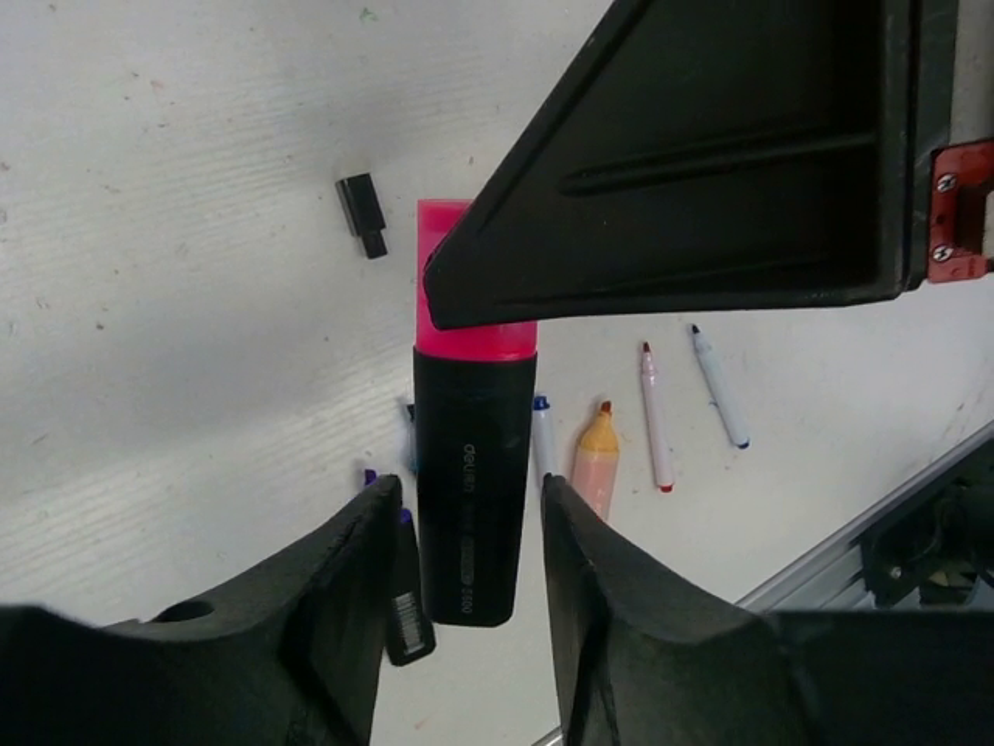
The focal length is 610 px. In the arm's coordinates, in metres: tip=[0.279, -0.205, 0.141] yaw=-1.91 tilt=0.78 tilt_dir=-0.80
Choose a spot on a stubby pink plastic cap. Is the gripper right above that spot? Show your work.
Stubby pink plastic cap: pixel (502, 342)
Spot straight below the gripper: (473, 478)
Error right in the picture ≈ -0.001 m
Error up in the picture ≈ 0.035 m
Picture right, in the arm's axes = (cos(yaw), sin(yaw)) = (cos(-1.91), sin(-1.91)) = (-0.333, -0.943)
Picture up, in the arm's axes = (-sin(yaw), cos(yaw)) = (0.943, -0.333)
Move = error right × picture right + error up × picture up = -0.001 × (-0.333, -0.943) + 0.035 × (0.943, -0.333) = (0.033, -0.011) m
Target = tip + move = (0.279, -0.205) + (0.033, -0.011) = (0.312, -0.216) m
Distance to move = √(0.033² + (-0.011)²) = 0.035 m
Lined up (within 0.02 m)? 0.035 ≥ 0.02, so no
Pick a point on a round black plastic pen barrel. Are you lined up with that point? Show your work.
Round black plastic pen barrel: pixel (474, 373)
Spot straight below the gripper: (473, 478)
Error right in the picture ≈ -0.006 m
Error up in the picture ≈ 0.028 m
Picture right, in the arm's axes = (cos(yaw), sin(yaw)) = (cos(-1.91), sin(-1.91)) = (-0.333, -0.943)
Picture up, in the arm's axes = (-sin(yaw), cos(yaw)) = (0.943, -0.333)
Move = error right × picture right + error up × picture up = -0.006 × (-0.333, -0.943) + 0.028 × (0.943, -0.333) = (0.028, -0.004) m
Target = tip + move = (0.279, -0.205) + (0.028, -0.004) = (0.307, -0.209) m
Distance to move = √(0.028² + (-0.004)²) = 0.028 m
Lined up (within 0.02 m)? 0.028 ≥ 0.02, so no
